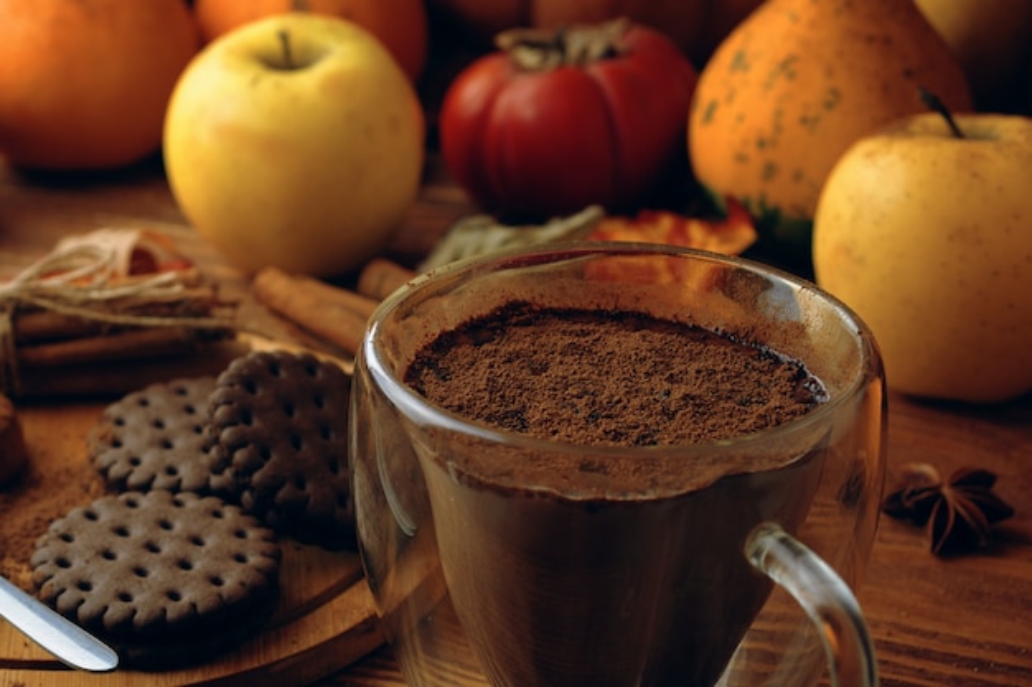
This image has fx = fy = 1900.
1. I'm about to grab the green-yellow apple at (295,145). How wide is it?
~7.5 centimeters
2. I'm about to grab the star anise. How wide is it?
~2.8 centimeters
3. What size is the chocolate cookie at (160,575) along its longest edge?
~5.0 centimeters
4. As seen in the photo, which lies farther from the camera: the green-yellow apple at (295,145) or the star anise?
the green-yellow apple
